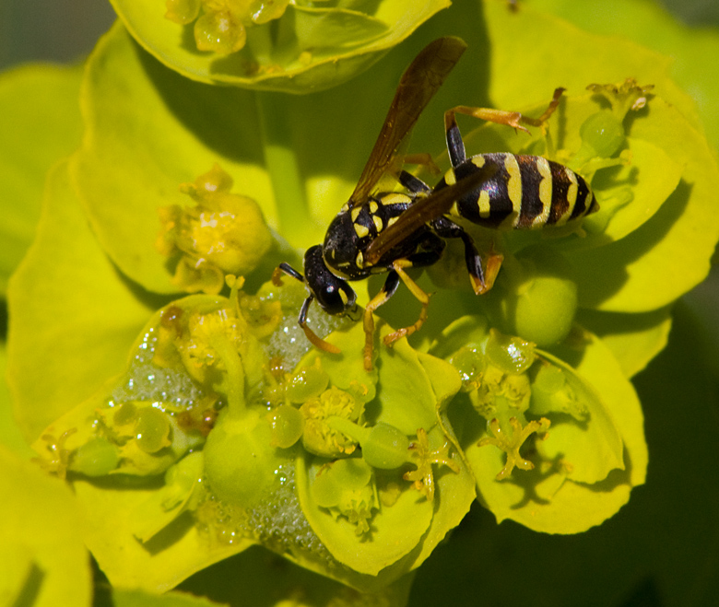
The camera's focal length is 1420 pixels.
Give me the range from the camera to the green leaf located at (65, 315). Report lengths in inches. Format: JSON

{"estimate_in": 3.1}

How far from the camera would you say the paper wasp is? Report lengths in inches. Format: JSON

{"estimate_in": 2.8}

What's the spatial distance between the green leaf located at (65, 315) and the spot at pixel (548, 426)? Report lengths in inches. Format: JSON

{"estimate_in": 1.1}

Guess how far the green seed capsule located at (241, 459) is from the lens. Report lengths in inches. Format: JSON

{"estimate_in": 2.7}

What distance is there between the green seed capsule located at (241, 459) and the paper wasp located at (430, 208)? Report lengths in inches. Format: JSON

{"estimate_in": 0.6}

